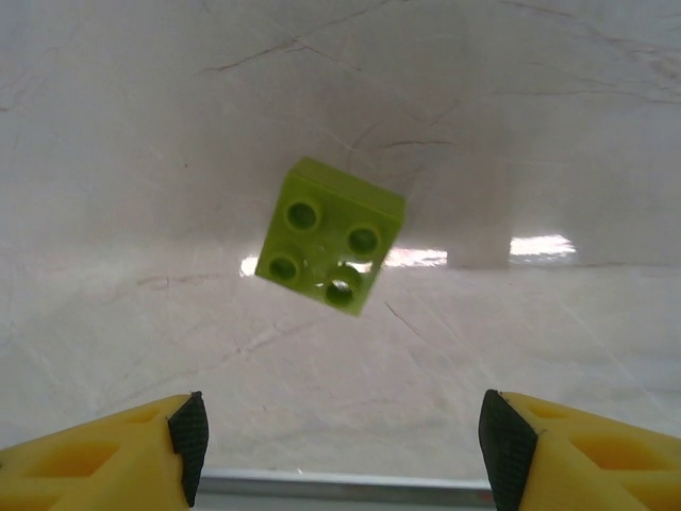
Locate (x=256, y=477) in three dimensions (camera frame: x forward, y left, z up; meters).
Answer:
(0.183, 0.035, -0.097)

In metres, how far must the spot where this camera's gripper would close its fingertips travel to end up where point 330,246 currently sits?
0.04

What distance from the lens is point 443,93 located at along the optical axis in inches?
4.20

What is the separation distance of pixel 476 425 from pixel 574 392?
0.115ft

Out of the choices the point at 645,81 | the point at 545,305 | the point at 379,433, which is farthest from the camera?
the point at 379,433

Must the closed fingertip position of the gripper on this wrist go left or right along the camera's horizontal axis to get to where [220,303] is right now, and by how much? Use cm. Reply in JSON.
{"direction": "left", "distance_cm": 4.1}

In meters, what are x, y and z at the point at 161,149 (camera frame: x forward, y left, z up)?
(0.125, 0.052, 0.032)

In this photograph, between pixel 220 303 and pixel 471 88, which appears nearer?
pixel 471 88

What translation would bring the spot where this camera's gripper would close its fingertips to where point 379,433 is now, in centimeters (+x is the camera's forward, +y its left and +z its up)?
(6.7, -1.5, -3.3)

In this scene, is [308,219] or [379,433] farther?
[379,433]

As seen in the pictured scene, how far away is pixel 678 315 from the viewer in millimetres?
122

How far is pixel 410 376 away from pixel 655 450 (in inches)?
3.41

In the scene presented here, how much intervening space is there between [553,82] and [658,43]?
0.02 meters

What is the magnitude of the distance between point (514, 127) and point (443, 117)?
0.060ft

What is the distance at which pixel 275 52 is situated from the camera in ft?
0.36

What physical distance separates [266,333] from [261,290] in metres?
0.02

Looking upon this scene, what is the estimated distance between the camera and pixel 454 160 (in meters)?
0.11

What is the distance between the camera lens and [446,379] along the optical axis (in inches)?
5.67

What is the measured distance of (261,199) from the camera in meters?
0.13

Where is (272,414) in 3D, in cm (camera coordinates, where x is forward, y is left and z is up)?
(16.4, 2.5, -6.2)

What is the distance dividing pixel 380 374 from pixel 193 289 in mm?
72

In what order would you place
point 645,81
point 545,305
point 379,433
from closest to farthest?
point 645,81, point 545,305, point 379,433

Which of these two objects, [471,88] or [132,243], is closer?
[471,88]

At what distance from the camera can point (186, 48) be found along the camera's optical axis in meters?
0.11

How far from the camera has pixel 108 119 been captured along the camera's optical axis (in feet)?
0.41

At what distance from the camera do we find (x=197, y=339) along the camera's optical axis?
15.4cm

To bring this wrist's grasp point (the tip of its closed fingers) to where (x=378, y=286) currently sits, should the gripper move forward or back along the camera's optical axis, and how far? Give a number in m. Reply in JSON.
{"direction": "forward", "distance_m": 0.040}
